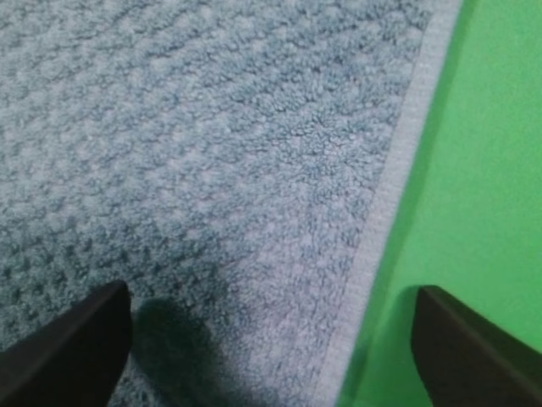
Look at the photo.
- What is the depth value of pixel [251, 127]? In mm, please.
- 120 millimeters or so.
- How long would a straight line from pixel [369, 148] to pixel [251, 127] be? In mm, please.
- Looks like 34 millimeters.
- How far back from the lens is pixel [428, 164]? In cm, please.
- The camera is 11.7 centimeters from pixel [428, 164].
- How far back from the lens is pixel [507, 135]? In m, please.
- Estimated at 0.114 meters.
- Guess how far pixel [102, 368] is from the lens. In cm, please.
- Depth: 10.2 centimeters.
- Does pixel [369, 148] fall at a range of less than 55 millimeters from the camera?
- no
